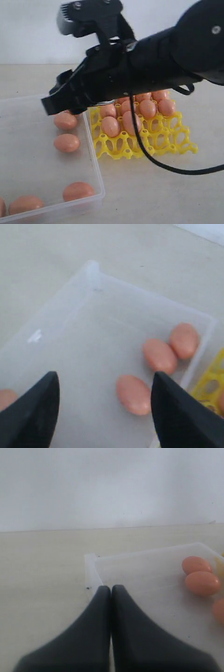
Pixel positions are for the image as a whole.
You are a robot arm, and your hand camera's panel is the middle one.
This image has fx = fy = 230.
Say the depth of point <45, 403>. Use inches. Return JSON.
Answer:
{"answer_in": 3.7}
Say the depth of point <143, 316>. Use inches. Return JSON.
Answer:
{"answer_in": 16.5}
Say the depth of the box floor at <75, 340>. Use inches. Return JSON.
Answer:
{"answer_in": 16.0}
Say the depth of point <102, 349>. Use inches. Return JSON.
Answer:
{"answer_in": 15.4}
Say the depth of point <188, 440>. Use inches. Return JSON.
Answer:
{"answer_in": 3.0}
